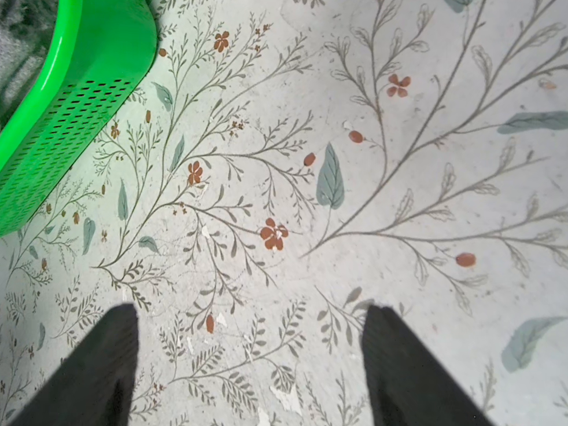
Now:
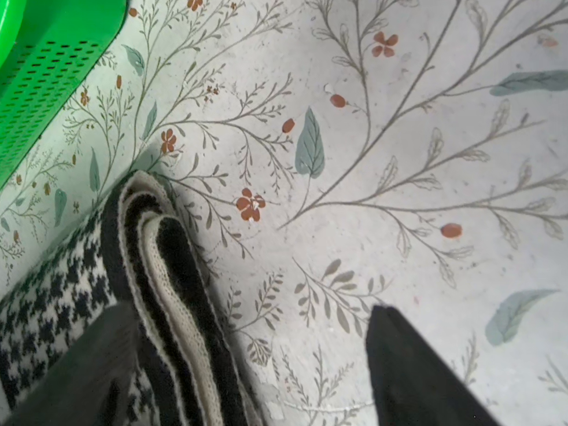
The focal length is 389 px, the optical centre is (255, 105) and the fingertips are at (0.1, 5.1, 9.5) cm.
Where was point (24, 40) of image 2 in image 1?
[68, 80]
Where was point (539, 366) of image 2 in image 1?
[554, 392]
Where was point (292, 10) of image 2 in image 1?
[312, 52]
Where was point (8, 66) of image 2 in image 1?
[53, 103]
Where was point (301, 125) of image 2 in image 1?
[321, 159]
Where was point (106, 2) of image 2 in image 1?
[139, 43]
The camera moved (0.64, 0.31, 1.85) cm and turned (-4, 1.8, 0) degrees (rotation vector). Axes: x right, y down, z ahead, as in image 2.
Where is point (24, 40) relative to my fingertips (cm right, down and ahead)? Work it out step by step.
Match in image 1: (68, 80)
Lens distortion: small
With the camera's turn undone = (68, 80) rotated by (4, -1.8, 0) degrees = (51, 52)
Parallax in x = 51 - 24 = 27 px
Pixels from centre = 51 - 255 = -204 px
Depth = (focal length * move right - pixels from centre * move ahead) / parallax = (389 * 0.64 - (-204) * 1.85) / 27 = (248.96 - (-377.4)) / 27 = 626.36 / 27 = 23.2 cm
Right of the camera: about -13.8 cm
Down from the camera: about -3.6 cm
Offset = (right, down, depth) - fingertips = (-13.8, -3.6, 23.2) - (0.1, 5.1, 9.5) = (-13.9, -8.7, 13.7) cm
Between the fingers? no
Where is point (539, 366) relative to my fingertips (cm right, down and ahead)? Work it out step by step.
Match in image 1: (554, 392)
Lens distortion: small, but non-square pixels can throw off triangulation
Estimated depth: about 14.6 cm
Right of the camera: about 10.7 cm
Down from the camera: about 9.1 cm
Offset = (right, down, depth) - fingertips = (10.7, 9.1, 14.6) - (0.1, 5.1, 9.5) = (10.6, 4.0, 5.1) cm
Between the fingers? no
